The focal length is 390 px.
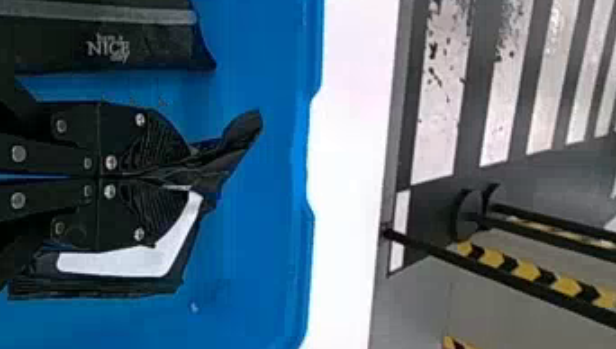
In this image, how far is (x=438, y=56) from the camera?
1821 millimetres

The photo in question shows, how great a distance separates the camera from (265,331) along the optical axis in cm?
30.1

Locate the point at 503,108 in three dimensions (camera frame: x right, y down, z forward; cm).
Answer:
(122.3, -41.2, 242.4)

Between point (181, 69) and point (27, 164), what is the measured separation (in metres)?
0.161

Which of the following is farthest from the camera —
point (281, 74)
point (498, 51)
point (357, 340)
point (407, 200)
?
point (498, 51)

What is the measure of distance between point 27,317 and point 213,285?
12.7cm

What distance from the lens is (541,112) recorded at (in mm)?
2878

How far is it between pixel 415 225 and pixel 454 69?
816mm

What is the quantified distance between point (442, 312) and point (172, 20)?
2586mm

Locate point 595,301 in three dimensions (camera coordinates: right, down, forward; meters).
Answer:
(1.395, 0.618, 1.863)

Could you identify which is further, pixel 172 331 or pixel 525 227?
pixel 525 227

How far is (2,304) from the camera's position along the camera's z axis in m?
0.231

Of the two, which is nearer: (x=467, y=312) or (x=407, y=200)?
(x=407, y=200)

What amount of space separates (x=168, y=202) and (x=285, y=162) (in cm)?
10.7

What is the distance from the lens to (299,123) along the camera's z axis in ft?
0.859

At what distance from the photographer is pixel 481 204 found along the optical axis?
249.9 cm

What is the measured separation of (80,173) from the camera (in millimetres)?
140

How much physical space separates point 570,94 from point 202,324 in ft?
12.455

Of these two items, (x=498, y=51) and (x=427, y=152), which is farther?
(x=498, y=51)

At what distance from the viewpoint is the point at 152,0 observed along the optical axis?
0.220 metres

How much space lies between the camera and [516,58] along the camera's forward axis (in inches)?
93.66

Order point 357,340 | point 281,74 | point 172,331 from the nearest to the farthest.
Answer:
1. point 281,74
2. point 172,331
3. point 357,340

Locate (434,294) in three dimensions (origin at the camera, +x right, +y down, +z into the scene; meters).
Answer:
(0.763, 0.721, 2.326)
